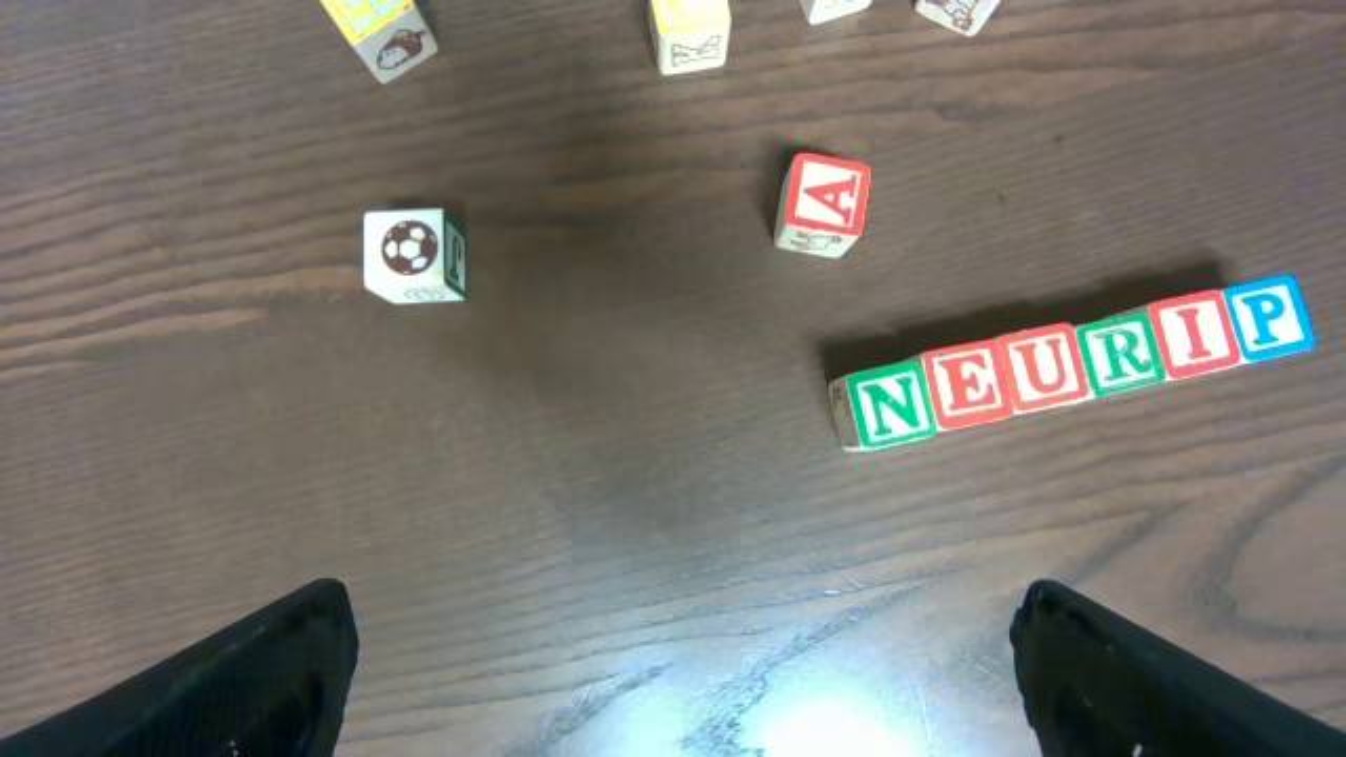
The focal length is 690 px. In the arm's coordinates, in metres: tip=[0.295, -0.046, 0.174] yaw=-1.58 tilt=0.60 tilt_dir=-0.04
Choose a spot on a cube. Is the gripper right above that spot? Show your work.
Cube: pixel (1273, 326)
Going straight down, the gripper lands at: (664, 528)
Offset right in the image ≈ 0.230 m
Offset up in the image ≈ 0.078 m
Image right, in the arm's axes = (cos(yaw), sin(yaw)) = (cos(-1.58), sin(-1.58)) = (-0.009, -1.000)
Image up, in the arm's axes = (-sin(yaw), cos(yaw)) = (1.000, -0.009)
Move = offset right · image right + offset up · image up = 0.230 · (-0.009, -1.000) + 0.078 · (1.000, -0.009) = (0.076, -0.231) m
Goal = tip + move = (0.295, -0.046) + (0.076, -0.231) = (0.371, -0.277) m
Length of the move = √(0.076² + (-0.231)²) = 0.243 m
Lined up (within 0.02 m)? 0.243 ≥ 0.02, so no
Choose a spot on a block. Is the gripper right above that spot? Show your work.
Block: pixel (825, 192)
Going straight down, the gripper lands at: (664, 528)
Offset right in the image ≈ 0.060 m
Offset up in the image ≈ 0.128 m
Image right, in the arm's axes = (cos(yaw), sin(yaw)) = (cos(-1.58), sin(-1.58)) = (-0.009, -1.000)
Image up, in the arm's axes = (-sin(yaw), cos(yaw)) = (1.000, -0.009)
Move = offset right · image right + offset up · image up = 0.060 · (-0.009, -1.000) + 0.128 · (1.000, -0.009) = (0.127, -0.061) m
Goal = tip + move = (0.295, -0.046) + (0.127, -0.061) = (0.422, -0.107) m
Length of the move = √(0.127² + (-0.061)²) = 0.141 m
Lined up (within 0.02 m)? 0.141 ≥ 0.02, so no
